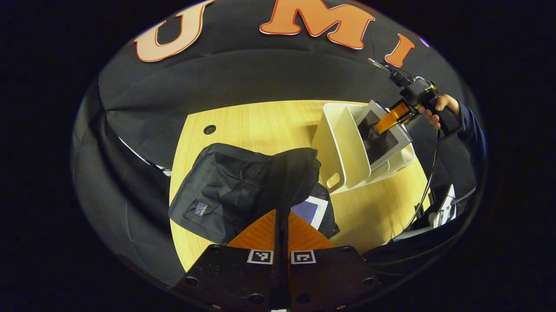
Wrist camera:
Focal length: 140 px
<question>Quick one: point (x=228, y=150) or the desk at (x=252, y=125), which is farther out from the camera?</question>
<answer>desk at (x=252, y=125)</answer>
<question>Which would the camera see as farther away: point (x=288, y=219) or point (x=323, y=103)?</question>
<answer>point (x=323, y=103)</answer>
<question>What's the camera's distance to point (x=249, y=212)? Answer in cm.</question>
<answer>33.6</answer>
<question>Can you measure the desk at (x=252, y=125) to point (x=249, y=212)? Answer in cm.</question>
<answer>38.0</answer>
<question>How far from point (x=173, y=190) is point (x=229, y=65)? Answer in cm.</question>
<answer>55.2</answer>
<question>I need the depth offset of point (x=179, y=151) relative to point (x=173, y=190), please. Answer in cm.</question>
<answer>7.9</answer>
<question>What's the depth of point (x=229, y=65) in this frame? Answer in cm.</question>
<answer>35.2</answer>
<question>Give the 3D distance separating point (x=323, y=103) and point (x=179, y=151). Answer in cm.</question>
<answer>72.3</answer>
